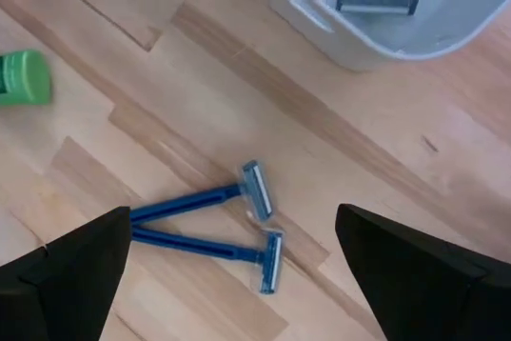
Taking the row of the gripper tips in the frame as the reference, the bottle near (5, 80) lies above it.
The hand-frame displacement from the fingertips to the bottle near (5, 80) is 6 in left, 2 in up and 5 in forward.
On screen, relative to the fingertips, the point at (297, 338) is lower.
